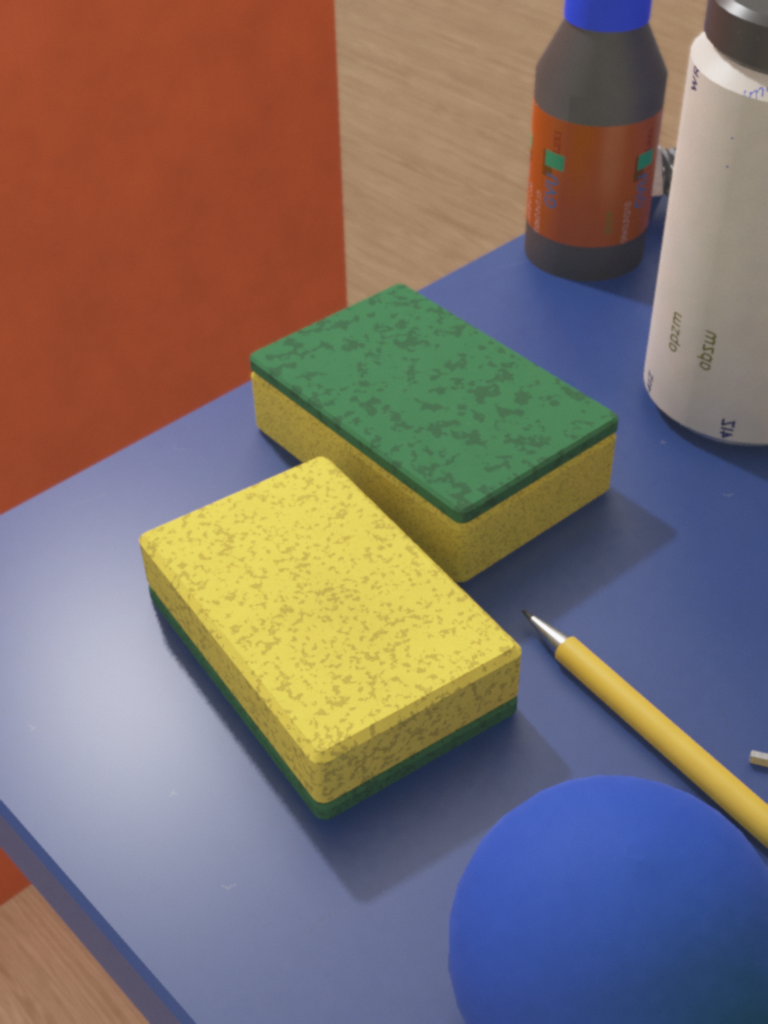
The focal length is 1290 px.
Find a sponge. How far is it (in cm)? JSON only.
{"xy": [436, 425], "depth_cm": 38.3}
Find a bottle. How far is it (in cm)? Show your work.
Location: (594, 141)
Opposite edges: (531, 134), (658, 143)
Apparent size = √((658 − 531)² + (143 − 134)²) = 127 px
Physical size ≈ 4.6 cm
Distance from the camera = focal length × physical size / apparent size = 1290 × 4.6 / 127 = 46.7 cm
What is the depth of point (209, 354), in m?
0.943
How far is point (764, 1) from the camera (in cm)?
34.0
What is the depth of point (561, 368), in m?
0.454
